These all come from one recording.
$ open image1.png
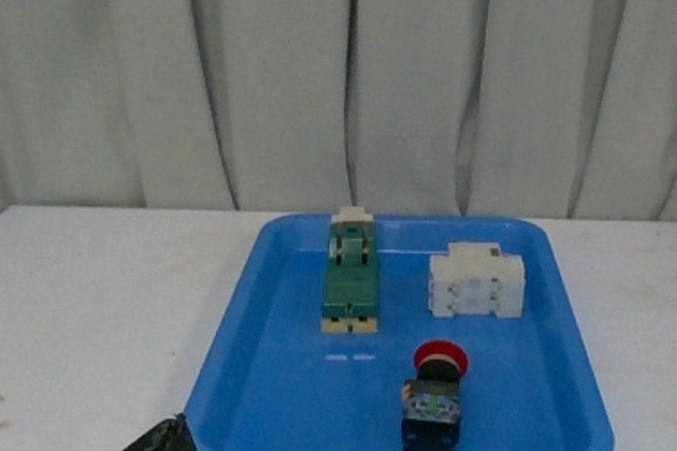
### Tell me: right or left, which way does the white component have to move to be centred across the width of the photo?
left

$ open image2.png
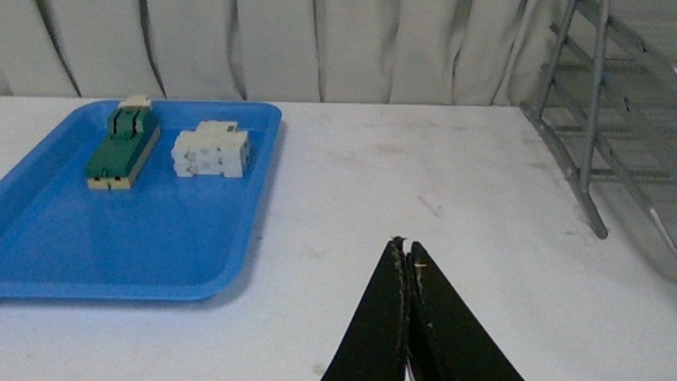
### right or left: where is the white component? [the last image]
left

